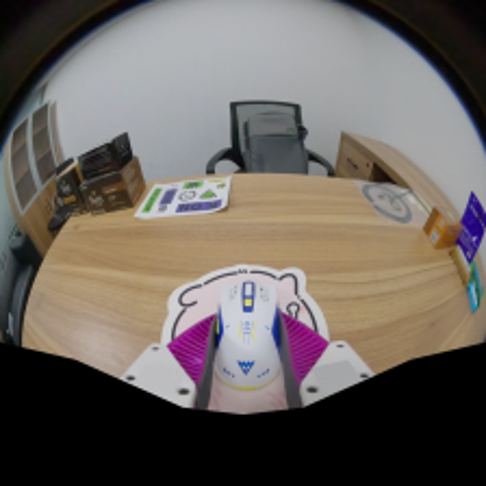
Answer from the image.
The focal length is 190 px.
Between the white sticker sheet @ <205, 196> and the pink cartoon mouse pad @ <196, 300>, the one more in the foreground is the pink cartoon mouse pad.
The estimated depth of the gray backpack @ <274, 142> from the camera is 86.7 cm.
